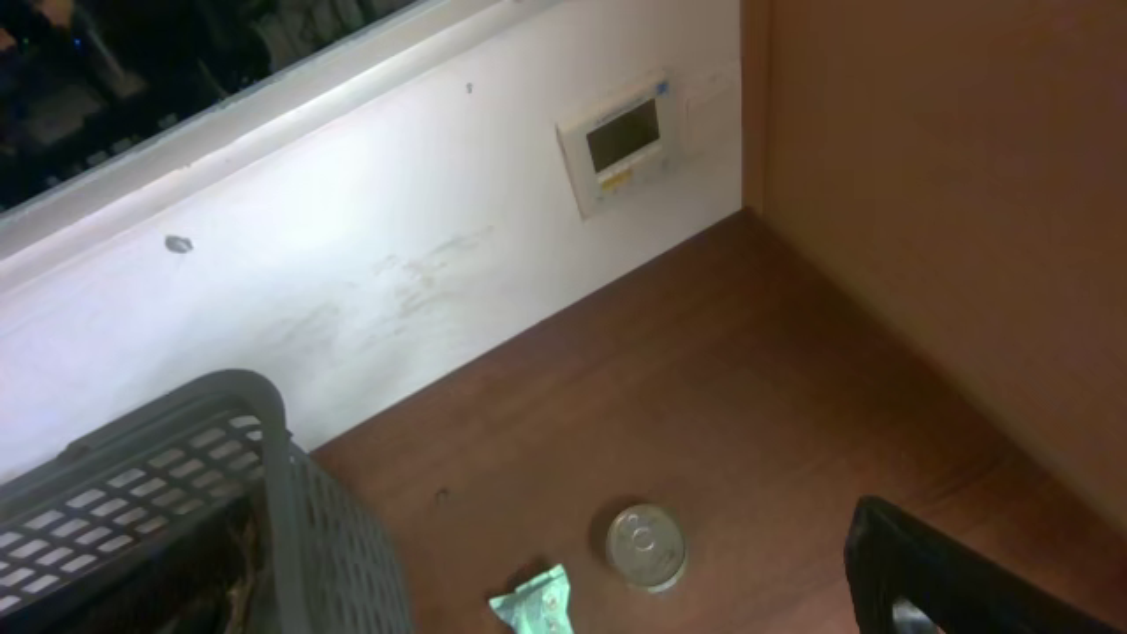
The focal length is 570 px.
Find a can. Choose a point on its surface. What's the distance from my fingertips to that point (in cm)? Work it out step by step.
Where the fingertips would meet: at (557, 525), depth ≈ 9.5 cm
Can: at (647, 555), depth ≈ 53.0 cm
Ahead = object depth - fingertip depth = 53.0 - 9.5 = 43.5 cm
Right of the fingertips ≈ 8.3 cm
Down from the fingertips ≈ 18.9 cm
Distance = √(ahead² + right² + down²) = √(43.5² + 8.3² + 18.9²) = 48.1 cm
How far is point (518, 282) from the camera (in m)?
0.680
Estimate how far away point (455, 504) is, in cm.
63.5
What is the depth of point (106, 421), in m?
0.552
